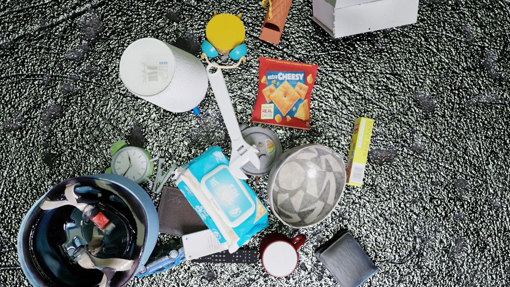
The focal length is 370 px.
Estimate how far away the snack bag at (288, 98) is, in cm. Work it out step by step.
Edge pixels: (289, 60), (280, 126)
Physical span across the line of sight ~ 14.4 cm
Span in pixels = sqrt((289 - 280)**2 + (126 - 60)**2) = 67 px
Distance = focal length * physical span / span in pixels = 370 * 14.4 / 67 = 79.5 cm
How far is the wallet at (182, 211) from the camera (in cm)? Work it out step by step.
Edge pixels: (159, 228), (208, 228)
Physical span across the line of sight ~ 10.4 cm
Span in pixels = 208 - 159 = 49 px
Distance = focal length * physical span / span in pixels = 370 * 10.4 / 49 = 78.5 cm
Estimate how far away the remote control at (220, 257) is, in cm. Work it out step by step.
Edge pixels: (191, 259), (257, 261)
Physical span across the line of sight ~ 14.0 cm
Span in pixels = sqrt((257 - 191)**2 + (261 - 259)**2) = 66 px
Distance = focal length * physical span / span in pixels = 370 * 14.0 / 66 = 78.5 cm
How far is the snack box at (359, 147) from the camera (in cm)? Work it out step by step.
Edge pixels: (365, 117), (352, 185)
Physical span across the line of sight ~ 15.0 cm
Span in pixels = sqrt((365 - 352)**2 + (185 - 117)**2) = 69 px
Distance = focal length * physical span / span in pixels = 370 * 15.0 / 69 = 80.4 cm
